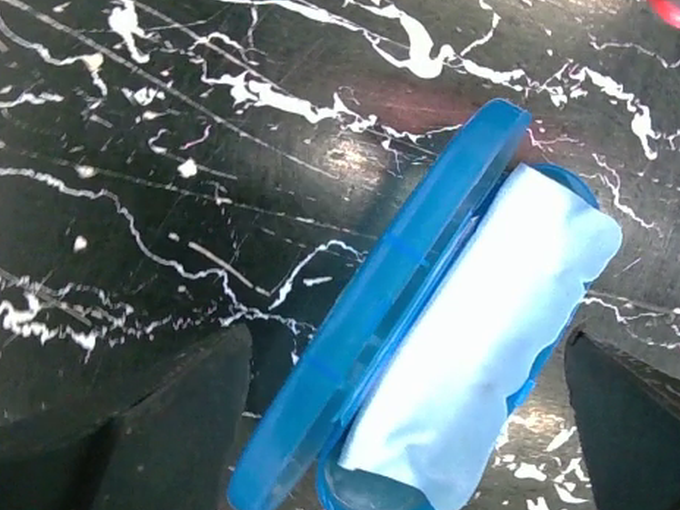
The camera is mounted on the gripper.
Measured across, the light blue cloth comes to 0.048 meters.
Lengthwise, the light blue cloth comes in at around 0.132 meters.
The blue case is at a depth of 0.165 meters.
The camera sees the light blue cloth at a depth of 0.223 meters.
